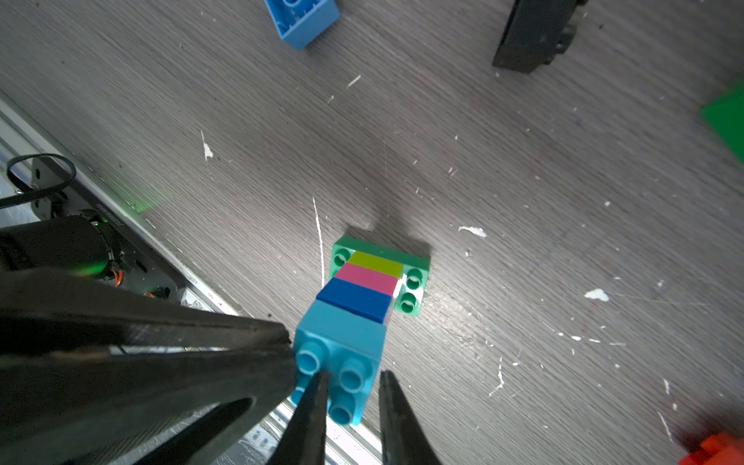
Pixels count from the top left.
Q: need to line up on the blue brick at <339, 341>, how much each way
(in centimeters)
A: left: 0.7 cm, up: 1.4 cm
